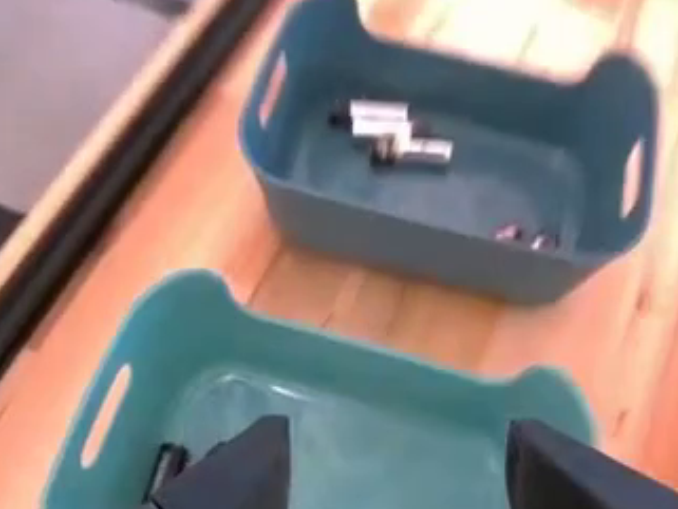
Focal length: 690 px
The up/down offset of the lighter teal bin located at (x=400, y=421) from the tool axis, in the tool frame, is 10.8 cm down.
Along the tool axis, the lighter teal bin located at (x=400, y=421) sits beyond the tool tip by 22.0 cm.
